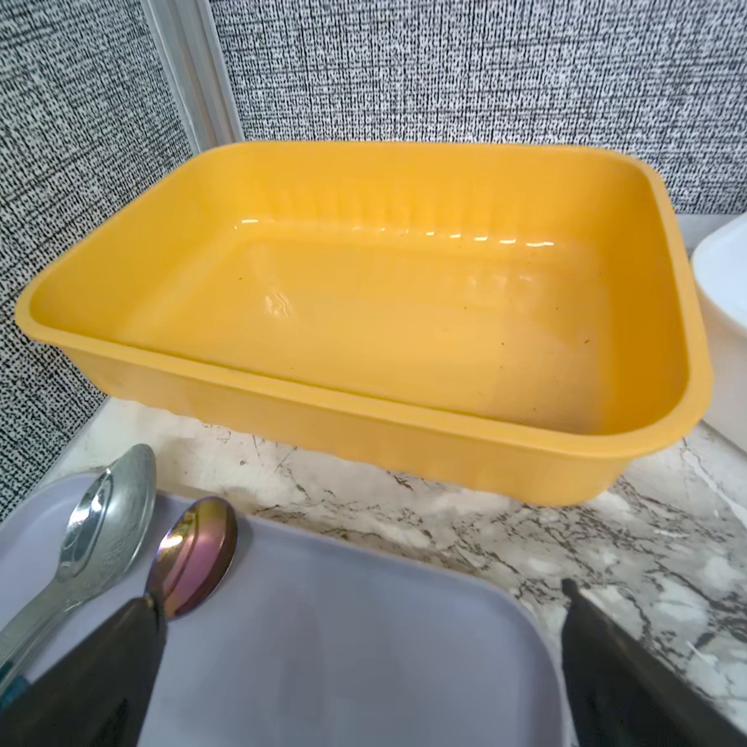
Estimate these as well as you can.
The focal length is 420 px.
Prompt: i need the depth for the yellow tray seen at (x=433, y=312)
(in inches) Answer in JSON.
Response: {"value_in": 11.3}

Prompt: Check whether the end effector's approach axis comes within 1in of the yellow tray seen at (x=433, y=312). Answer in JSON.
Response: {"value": false}

